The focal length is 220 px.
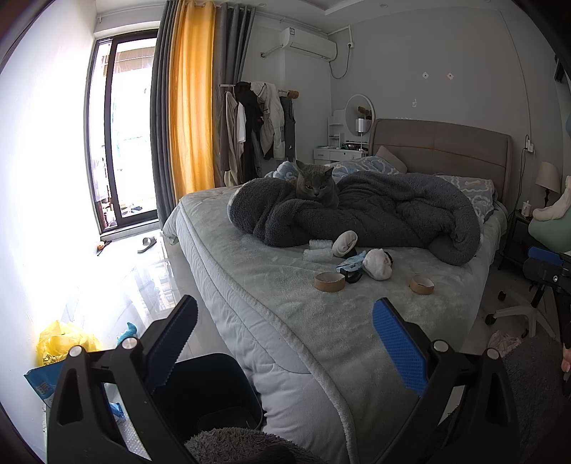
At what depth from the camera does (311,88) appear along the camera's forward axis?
238.9 centimetres

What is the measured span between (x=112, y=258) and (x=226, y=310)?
5.203 ft

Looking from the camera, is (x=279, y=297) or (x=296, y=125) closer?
(x=279, y=297)

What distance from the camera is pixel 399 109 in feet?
6.142

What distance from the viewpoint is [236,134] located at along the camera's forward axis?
1.839 metres

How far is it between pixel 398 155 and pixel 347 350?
215.8 centimetres

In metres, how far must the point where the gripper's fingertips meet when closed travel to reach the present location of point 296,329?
0.217

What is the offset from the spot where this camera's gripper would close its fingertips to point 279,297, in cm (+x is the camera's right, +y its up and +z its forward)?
(-0.8, -7.7, 26.2)

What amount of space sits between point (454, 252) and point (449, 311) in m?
0.204

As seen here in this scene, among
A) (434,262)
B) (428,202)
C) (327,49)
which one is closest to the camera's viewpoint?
(434,262)

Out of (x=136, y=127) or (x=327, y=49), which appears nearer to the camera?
(x=136, y=127)

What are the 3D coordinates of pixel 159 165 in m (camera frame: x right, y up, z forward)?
(-1.125, 0.646, 1.687)

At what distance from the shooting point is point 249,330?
387mm

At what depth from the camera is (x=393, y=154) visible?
75.56 inches

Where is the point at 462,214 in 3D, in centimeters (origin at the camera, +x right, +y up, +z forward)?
(42.6, 5.2, 39.2)

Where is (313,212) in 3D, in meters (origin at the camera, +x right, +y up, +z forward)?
(0.078, 0.063, 0.574)

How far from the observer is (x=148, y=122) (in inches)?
68.65

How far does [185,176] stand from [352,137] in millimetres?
2015

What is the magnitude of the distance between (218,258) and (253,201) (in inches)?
7.40

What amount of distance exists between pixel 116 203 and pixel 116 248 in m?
0.593

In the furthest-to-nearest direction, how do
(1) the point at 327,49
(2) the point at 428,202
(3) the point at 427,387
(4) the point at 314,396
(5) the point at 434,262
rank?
(1) the point at 327,49 > (2) the point at 428,202 > (5) the point at 434,262 > (4) the point at 314,396 > (3) the point at 427,387

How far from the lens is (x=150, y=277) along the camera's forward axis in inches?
47.55

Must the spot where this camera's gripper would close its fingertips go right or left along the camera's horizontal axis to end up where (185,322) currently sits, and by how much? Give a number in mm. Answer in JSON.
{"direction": "left", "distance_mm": 48}

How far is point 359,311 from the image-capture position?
332mm

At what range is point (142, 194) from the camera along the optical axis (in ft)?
6.597

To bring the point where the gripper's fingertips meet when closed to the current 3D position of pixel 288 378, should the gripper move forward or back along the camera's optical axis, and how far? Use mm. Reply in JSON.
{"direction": "forward", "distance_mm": 146}

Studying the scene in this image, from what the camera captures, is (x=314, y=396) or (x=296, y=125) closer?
(x=314, y=396)
